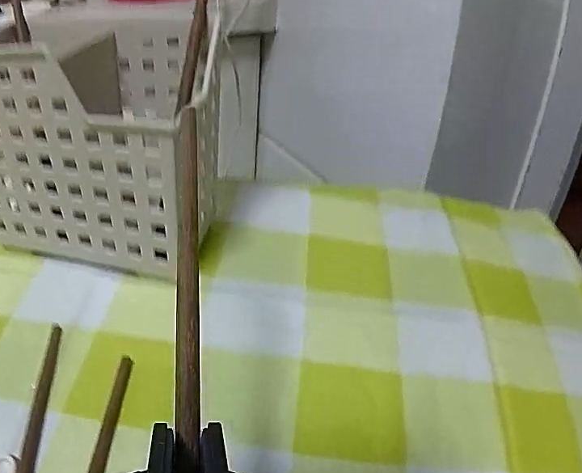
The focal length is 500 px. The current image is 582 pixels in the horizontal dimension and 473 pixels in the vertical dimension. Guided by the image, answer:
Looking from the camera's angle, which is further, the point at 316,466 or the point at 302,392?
the point at 302,392

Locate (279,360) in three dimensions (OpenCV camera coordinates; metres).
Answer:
(-0.005, 0.065, 0.258)

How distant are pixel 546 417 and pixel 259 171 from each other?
604 mm

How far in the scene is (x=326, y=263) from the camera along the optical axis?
330 mm

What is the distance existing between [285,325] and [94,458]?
129mm

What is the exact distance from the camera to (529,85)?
19.86 inches

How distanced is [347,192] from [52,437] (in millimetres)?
292

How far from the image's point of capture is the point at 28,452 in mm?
187

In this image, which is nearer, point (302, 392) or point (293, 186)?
point (302, 392)

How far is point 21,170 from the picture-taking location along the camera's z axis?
0.26m

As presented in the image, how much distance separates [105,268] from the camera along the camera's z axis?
30.0cm

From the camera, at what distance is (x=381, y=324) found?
289 millimetres

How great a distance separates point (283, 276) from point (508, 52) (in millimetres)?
348

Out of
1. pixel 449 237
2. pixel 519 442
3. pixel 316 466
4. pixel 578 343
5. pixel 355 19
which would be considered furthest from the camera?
pixel 355 19

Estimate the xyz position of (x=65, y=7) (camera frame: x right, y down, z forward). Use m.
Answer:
(-0.288, -0.330, 0.588)

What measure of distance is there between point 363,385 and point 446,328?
76 mm

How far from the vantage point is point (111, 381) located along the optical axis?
23.1 centimetres

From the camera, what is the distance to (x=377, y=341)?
0.913 feet

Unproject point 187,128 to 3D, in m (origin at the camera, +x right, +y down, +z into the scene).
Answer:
(-0.045, -0.050, 0.220)

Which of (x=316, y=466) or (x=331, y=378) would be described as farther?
(x=331, y=378)

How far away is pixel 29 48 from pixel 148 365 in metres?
0.18

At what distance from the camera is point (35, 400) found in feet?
0.69

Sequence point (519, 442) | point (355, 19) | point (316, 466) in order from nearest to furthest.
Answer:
point (316, 466) < point (519, 442) < point (355, 19)
